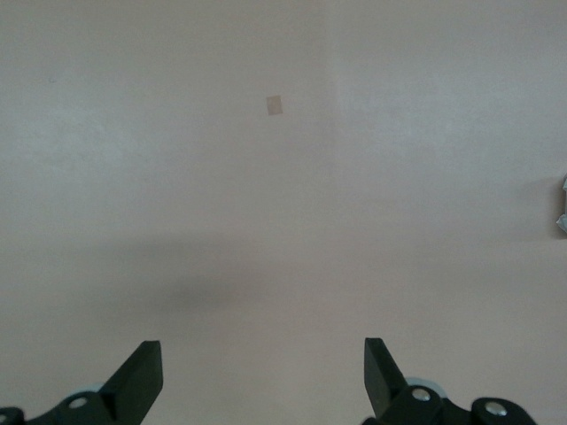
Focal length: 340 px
How far from the camera would you say pixel (409, 102) is? -> 21.9 inches
Please tell me the depth of pixel (229, 322) as seen from the camera. -> 24.1 inches
Depth of pixel (437, 206) from the viewer? -> 22.6 inches
How far is it from pixel (34, 44) over to pixel (229, 322)? -> 22.4 inches
what depth is pixel (292, 282) at -> 23.6 inches
Would you say pixel (34, 44) sits under 50 inches away from the camera? Answer yes or no. -> Yes
Camera-to-pixel (195, 249) range? -> 23.5 inches
In this photo, does pixel (483, 184) lie less than 30 inches from the point the shot was taken from? Answer yes or no. -> Yes
